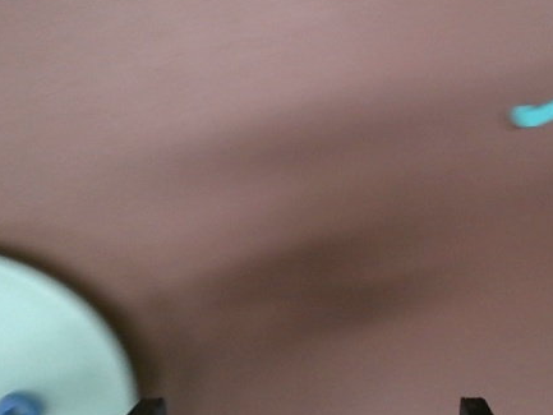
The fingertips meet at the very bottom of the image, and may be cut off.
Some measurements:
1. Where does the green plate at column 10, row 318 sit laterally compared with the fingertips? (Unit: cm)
left 18.8
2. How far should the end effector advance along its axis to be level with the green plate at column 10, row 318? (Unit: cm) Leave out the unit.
12.6
